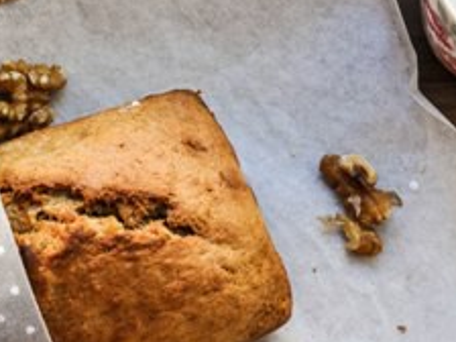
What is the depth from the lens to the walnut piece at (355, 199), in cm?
68.2
